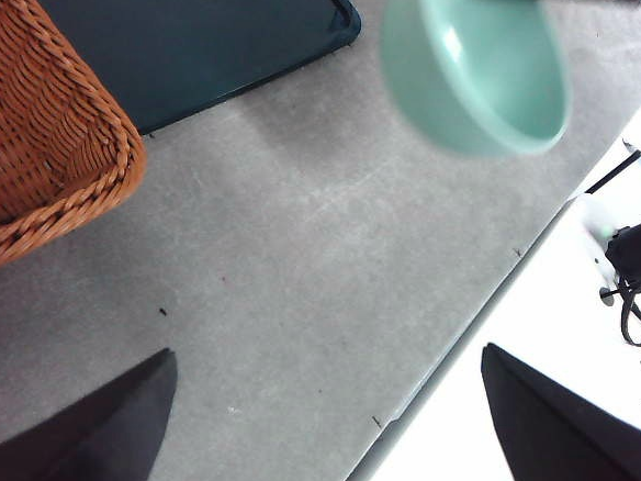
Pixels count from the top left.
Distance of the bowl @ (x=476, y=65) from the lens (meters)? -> 0.324
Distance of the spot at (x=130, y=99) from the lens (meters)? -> 0.341
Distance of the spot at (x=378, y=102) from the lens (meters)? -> 0.451
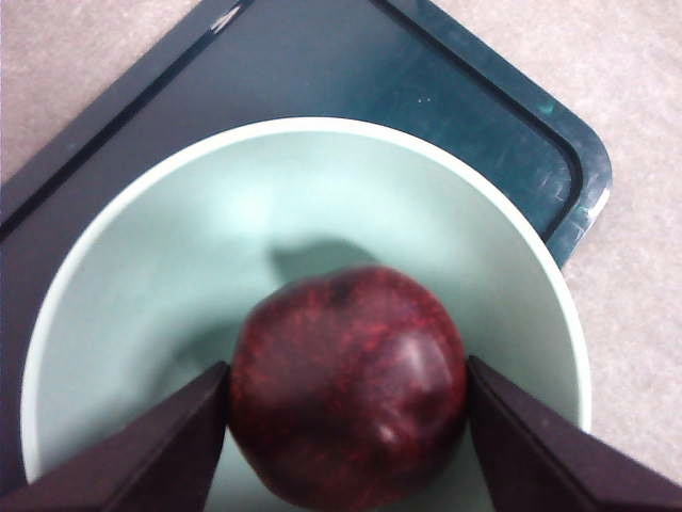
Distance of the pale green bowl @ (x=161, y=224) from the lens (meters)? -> 0.129
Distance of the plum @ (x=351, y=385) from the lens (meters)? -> 0.094
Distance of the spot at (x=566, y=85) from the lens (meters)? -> 0.198
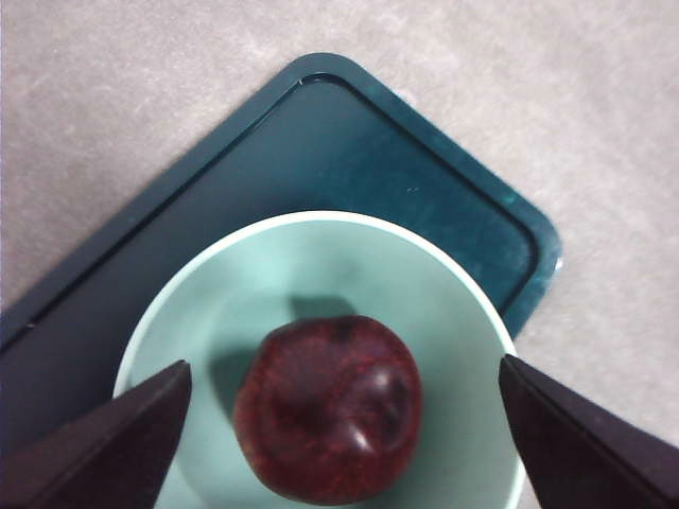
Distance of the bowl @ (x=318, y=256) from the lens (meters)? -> 0.181
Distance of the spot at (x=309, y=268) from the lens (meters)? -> 0.186
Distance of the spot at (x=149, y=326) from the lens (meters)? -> 0.147
